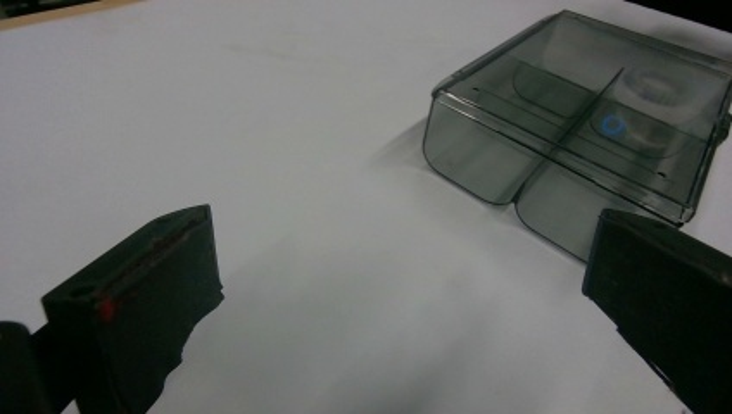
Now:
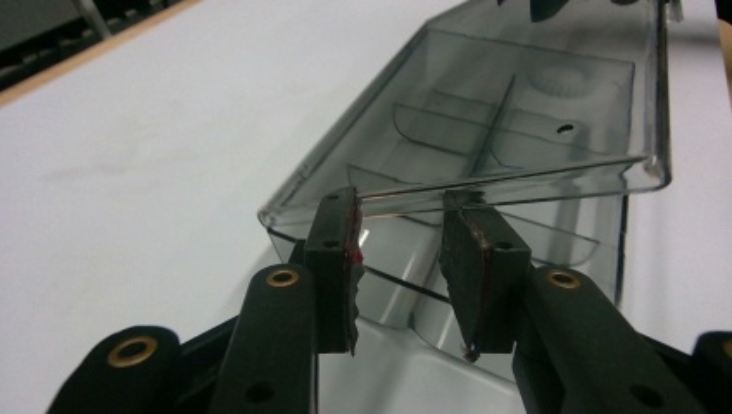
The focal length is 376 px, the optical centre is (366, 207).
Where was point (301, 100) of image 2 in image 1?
[433, 48]
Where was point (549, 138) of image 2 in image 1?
[639, 125]
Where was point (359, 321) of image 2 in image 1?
[468, 196]
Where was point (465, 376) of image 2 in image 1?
[543, 248]
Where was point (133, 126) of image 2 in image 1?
[296, 31]
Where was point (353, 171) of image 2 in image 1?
[486, 95]
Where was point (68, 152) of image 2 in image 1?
[245, 35]
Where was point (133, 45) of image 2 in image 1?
out of view
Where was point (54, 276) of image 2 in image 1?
[240, 110]
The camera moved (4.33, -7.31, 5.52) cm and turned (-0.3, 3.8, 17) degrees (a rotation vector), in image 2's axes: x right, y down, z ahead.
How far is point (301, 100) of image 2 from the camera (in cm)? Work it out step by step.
Match in image 1: (433, 48)
Lens distortion: small
Corrected for the turn = (433, 48) rotated by (0.3, -3.8, -17) degrees = (359, 38)
Parallax in y = 38 − 100 = -62 px
Pixels from centre = 38 − 207 = -169 px
Depth = (focal length × move down − pixels from centre × move ahead) ÷ parallax = (376 × (-7.31) − (-169) × 5.52) ÷ (-62) = (-2748.56 − (-932.88)) ÷ (-62) = -1815.68 ÷ (-62) = 29.3 cm
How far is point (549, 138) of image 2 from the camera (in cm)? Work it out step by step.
Match in image 1: (639, 125)
Lens distortion: small
Corrected for the turn = (639, 125) rotated by (0.3, -3.8, -17) degrees = (569, 57)
Parallax in y = 57 − 138 = -81 px
Pixels from centre = 57 − 207 = -150 px
Depth = (focal length × move down − pixels from centre × move ahead) ÷ parallax = (376 × (-7.31) − (-150) × 5.52) ÷ (-81) = (-2748.56 − (-828)) ÷ (-81) = -1920.56 ÷ (-81) = 23.7 cm
